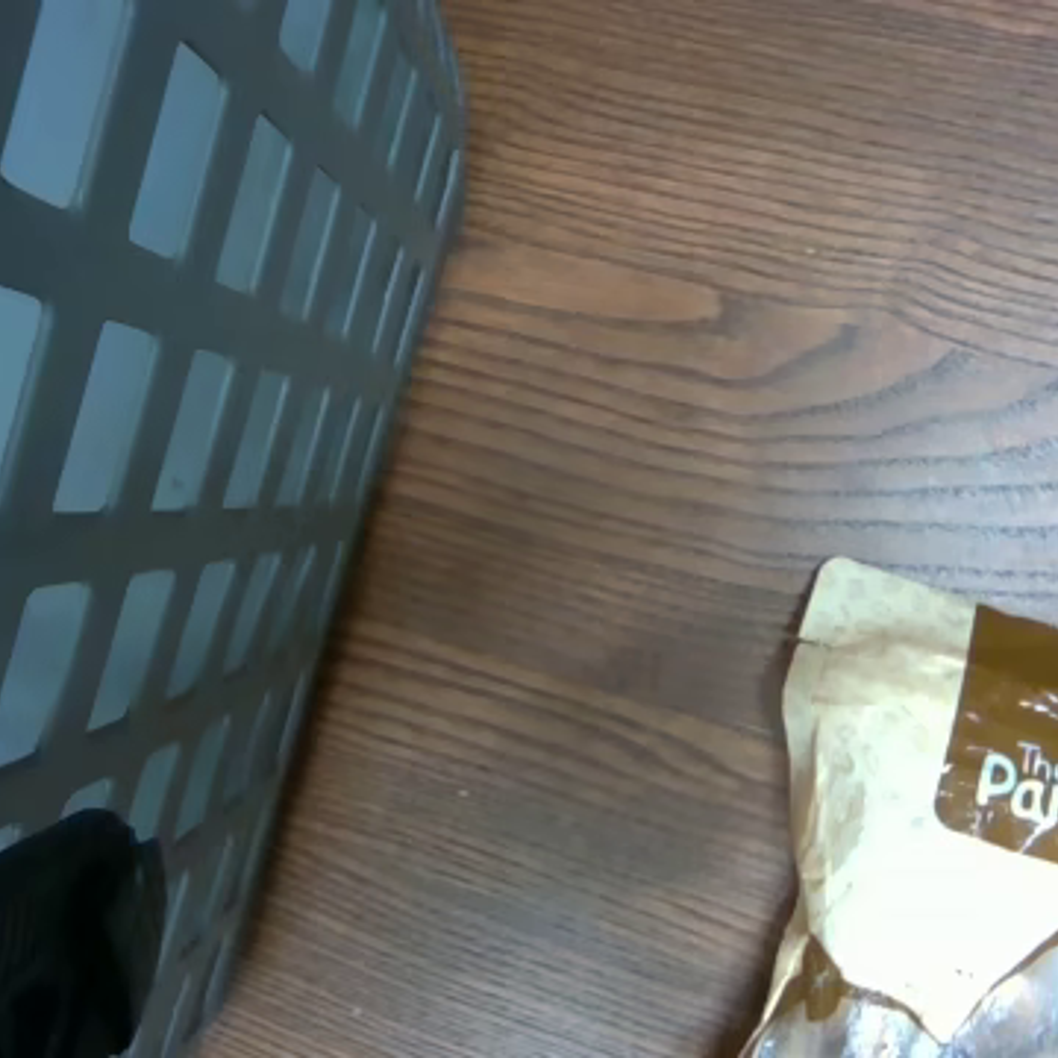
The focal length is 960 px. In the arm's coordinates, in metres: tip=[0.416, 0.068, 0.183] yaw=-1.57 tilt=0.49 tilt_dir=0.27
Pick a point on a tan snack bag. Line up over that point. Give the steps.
Tan snack bag: at (994, 733)
Spot straight below the gripper: (689, 659)
Offset right in the image ≈ 0.079 m
Offset up in the image ≈ -0.014 m
Image right, in the arm's axes = (cos(yaw), sin(yaw)) = (cos(-1.57), sin(-1.57)) = (0.001, -1.000)
Image up, in the arm's axes = (-sin(yaw), cos(yaw)) = (1.000, 0.001)
Move = offset right × image right + offset up × image up = 0.079 × (0.001, -1.000) + (-0.014) × (1.000, 0.001) = (-0.014, -0.079) m
New position = tip + move = (0.416, 0.068) + (-0.014, -0.079) = (0.402, -0.011) m
Length of the move = √((-0.014)² + (-0.079)²) = 0.080 m
Lined up already (within 0.02 m)? 0.080 ≥ 0.02, so no
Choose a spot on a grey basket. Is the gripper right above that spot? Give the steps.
Grey basket: at (54, 224)
Spot straight below the gripper: (689, 659)
Offset right in the image ≈ -0.067 m
Offset up in the image ≈ 0.070 m
Image right, in the arm's axes = (cos(yaw), sin(yaw)) = (cos(-1.57), sin(-1.57)) = (0.001, -1.000)
Image up, in the arm's axes = (-sin(yaw), cos(yaw)) = (1.000, 0.001)
Move = offset right × image right + offset up × image up = -0.067 × (0.001, -1.000) + 0.070 × (1.000, 0.001) = (0.070, 0.067) m
New position = tip + move = (0.416, 0.068) + (0.070, 0.067) = (0.486, 0.135) m
Length of the move = √(0.070² + 0.067²) = 0.097 m
Lined up (within 0.02 m)? 0.097 ≥ 0.02, so no
